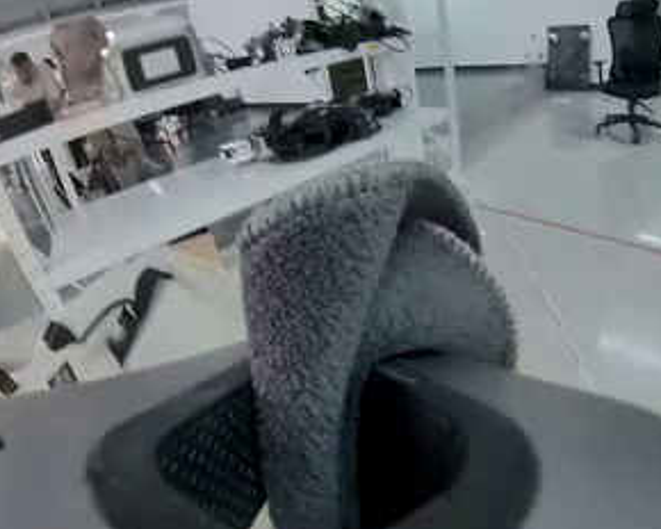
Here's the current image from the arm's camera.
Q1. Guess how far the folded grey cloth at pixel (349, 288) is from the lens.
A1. 0.07 meters

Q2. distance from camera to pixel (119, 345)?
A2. 0.31 meters

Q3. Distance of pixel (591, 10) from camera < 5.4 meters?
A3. yes

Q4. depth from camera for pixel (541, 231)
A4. 1.67 meters

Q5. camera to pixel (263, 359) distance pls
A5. 0.08 meters

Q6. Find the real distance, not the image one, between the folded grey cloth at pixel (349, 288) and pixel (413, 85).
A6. 2.28 meters

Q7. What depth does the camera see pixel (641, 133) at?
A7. 2.26 meters

